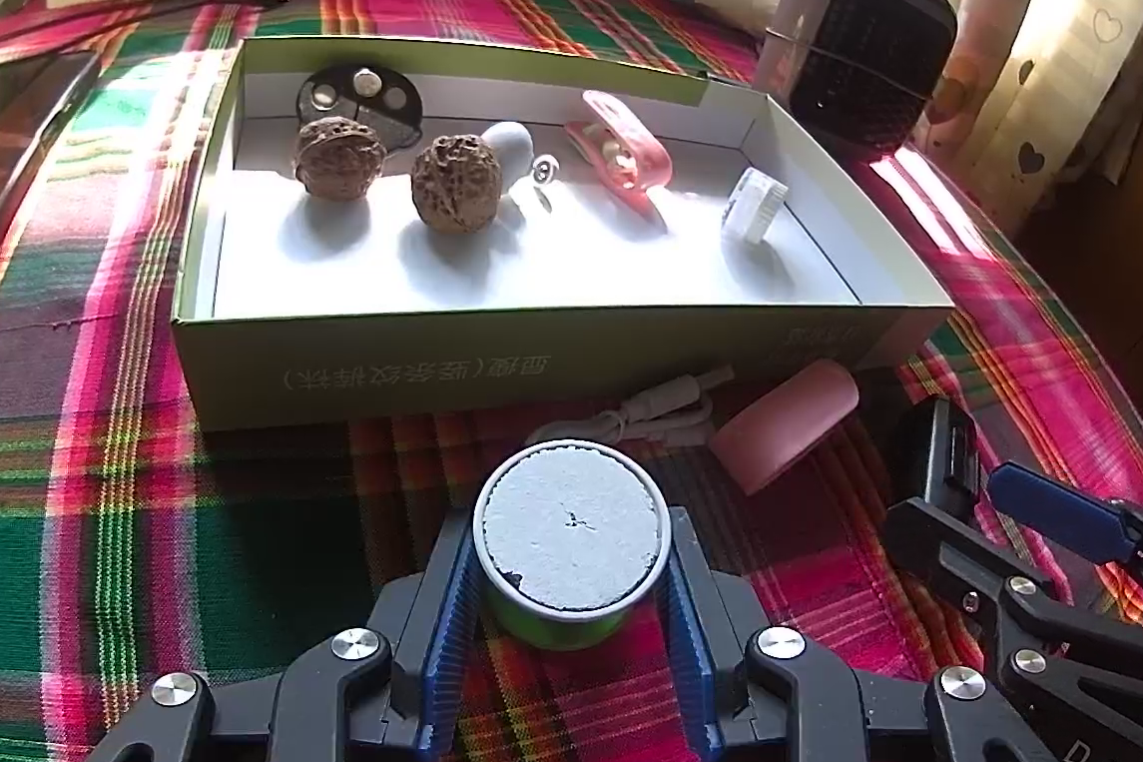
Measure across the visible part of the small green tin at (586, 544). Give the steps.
True span: about 3.3 cm
Edge pixels: (473, 549), (670, 541)
Apparent span = sqrt((670 - 473)^2 + (549 - 541)^2) = 197 px
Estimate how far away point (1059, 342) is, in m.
0.310
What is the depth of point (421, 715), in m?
0.070
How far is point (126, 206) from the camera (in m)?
0.160
